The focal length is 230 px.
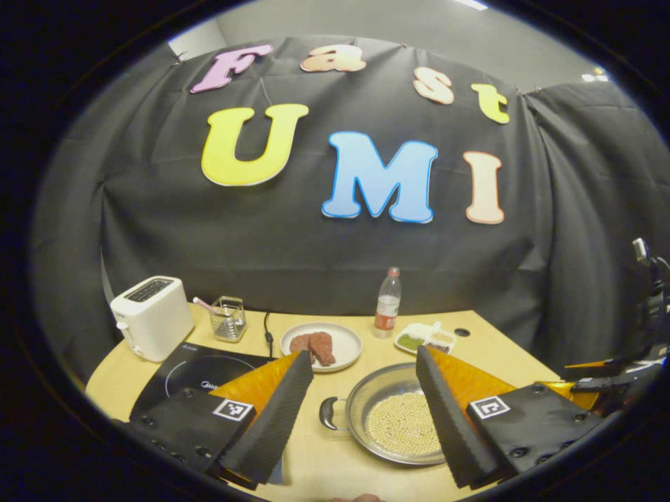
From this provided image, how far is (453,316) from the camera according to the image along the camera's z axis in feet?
2.298

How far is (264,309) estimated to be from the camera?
0.741 m

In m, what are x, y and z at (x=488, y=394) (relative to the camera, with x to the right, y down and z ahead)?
(0.068, 0.076, 0.062)

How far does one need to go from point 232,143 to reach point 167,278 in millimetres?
510

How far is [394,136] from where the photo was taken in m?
0.618

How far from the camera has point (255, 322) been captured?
2.146 feet

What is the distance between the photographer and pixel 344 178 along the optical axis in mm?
640

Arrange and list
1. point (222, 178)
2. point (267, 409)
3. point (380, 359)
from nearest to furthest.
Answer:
point (267, 409)
point (380, 359)
point (222, 178)

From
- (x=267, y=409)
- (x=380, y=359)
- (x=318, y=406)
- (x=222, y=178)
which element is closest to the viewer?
(x=267, y=409)

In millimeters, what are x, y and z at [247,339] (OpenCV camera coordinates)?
(-258, 284, 561)

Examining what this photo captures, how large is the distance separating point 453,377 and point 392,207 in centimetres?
62.8

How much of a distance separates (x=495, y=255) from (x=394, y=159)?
1.851 feet

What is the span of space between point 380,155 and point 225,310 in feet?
2.360

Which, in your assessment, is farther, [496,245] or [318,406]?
[496,245]

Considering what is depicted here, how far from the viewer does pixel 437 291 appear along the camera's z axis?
2.404 feet

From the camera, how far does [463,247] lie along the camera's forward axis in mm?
690

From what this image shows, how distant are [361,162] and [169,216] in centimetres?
68.4

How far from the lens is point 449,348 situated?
502 millimetres

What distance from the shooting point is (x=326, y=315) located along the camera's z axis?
759 mm

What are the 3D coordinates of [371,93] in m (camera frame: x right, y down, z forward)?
(0.107, -0.625, 0.581)

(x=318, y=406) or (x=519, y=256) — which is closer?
(x=318, y=406)

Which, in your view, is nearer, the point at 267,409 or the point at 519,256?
the point at 267,409

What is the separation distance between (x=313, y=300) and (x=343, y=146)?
57.3 cm
